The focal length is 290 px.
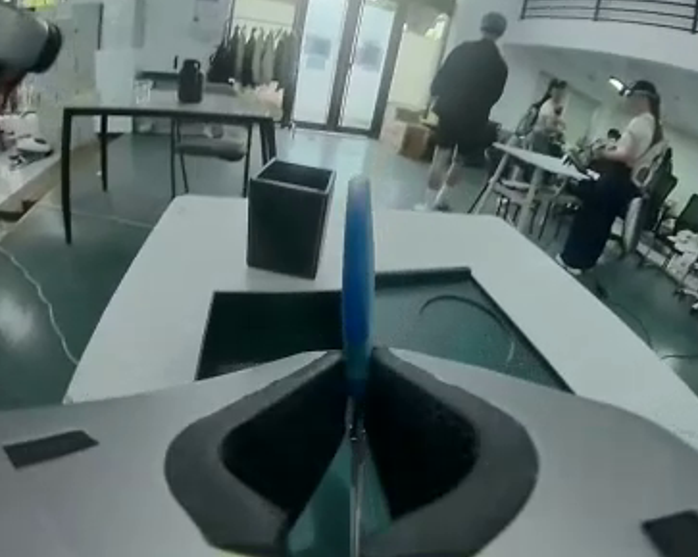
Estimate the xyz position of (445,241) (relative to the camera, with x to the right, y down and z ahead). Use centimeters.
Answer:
(18.3, -6.7, 53.2)

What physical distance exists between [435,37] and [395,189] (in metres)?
3.314

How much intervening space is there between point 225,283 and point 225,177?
8.164ft

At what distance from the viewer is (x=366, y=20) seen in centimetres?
330.2

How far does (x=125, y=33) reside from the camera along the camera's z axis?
215.8cm

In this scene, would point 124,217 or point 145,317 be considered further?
point 124,217

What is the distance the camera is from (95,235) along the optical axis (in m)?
1.465

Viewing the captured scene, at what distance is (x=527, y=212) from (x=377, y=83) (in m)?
3.609

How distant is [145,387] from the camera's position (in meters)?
0.233

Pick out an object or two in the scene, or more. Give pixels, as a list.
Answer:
- scissors [358, 290]

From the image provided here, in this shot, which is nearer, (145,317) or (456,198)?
(145,317)

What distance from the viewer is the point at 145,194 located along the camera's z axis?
1913 mm

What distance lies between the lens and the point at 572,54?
9.901 feet

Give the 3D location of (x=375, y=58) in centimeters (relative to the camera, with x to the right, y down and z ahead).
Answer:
(41.2, -349.8, 375.8)

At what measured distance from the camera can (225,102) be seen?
1.360 meters

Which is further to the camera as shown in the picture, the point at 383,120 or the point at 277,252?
the point at 383,120

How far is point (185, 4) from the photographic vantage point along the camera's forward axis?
2322 millimetres

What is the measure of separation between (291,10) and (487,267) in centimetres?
462.0
